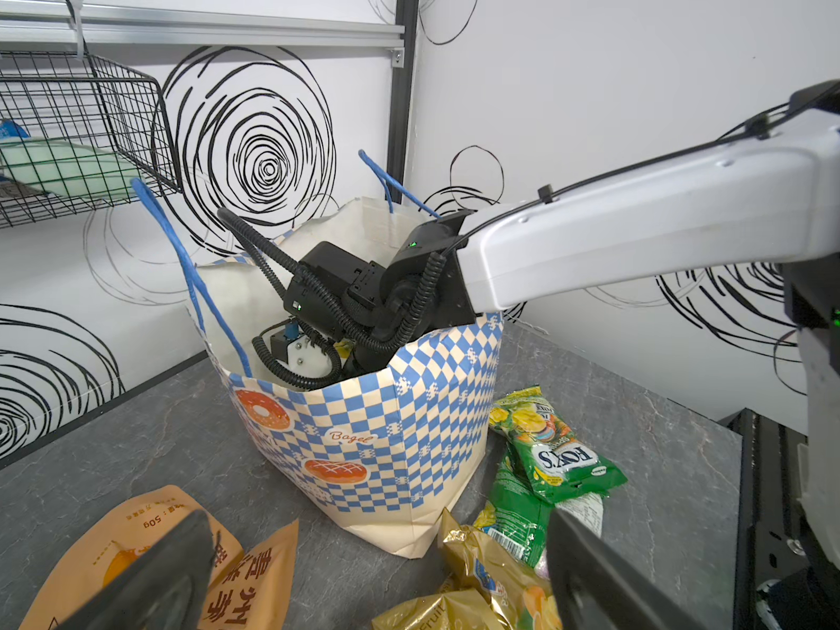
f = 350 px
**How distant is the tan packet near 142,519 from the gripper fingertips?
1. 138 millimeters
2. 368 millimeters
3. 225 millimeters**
2

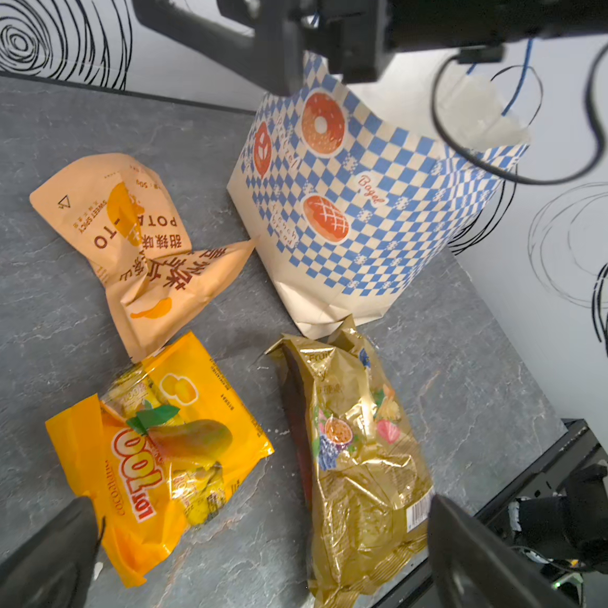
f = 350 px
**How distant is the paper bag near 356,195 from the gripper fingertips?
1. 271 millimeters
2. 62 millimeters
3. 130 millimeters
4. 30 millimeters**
1

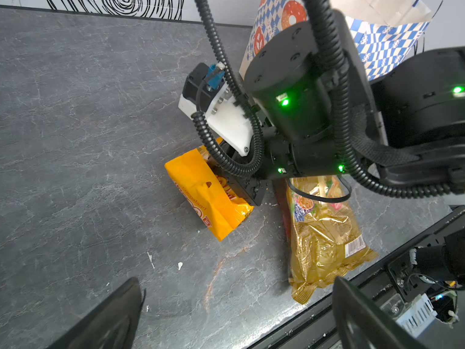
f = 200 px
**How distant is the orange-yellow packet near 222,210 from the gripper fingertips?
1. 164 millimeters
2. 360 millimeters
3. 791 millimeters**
1

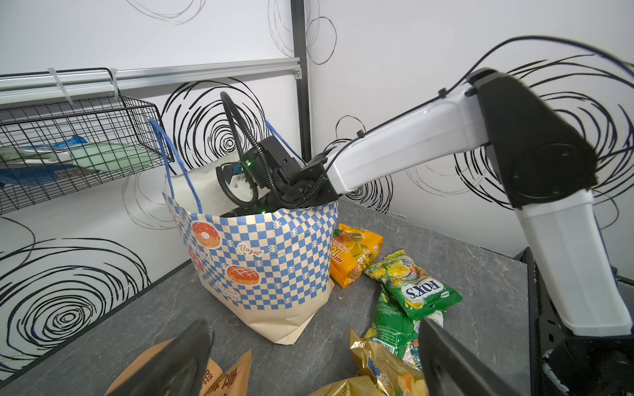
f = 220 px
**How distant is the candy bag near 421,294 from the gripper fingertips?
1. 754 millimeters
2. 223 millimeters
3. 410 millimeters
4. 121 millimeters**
3

